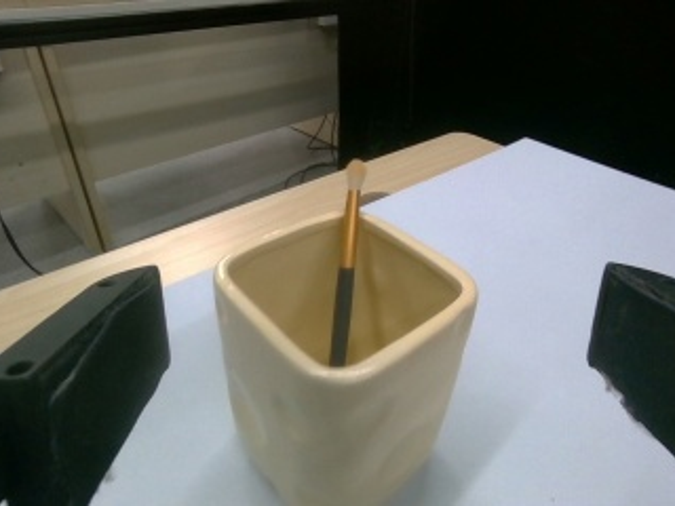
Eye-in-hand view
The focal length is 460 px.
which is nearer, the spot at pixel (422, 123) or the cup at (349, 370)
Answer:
cup at (349, 370)
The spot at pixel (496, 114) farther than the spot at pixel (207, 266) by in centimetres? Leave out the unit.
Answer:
83.2
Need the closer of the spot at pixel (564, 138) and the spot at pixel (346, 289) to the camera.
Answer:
spot at pixel (346, 289)
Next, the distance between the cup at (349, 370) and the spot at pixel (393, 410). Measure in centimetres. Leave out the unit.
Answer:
2.9
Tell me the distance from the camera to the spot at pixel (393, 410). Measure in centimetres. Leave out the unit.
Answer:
15.4
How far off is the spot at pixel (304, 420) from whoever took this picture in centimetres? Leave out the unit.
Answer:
15.1
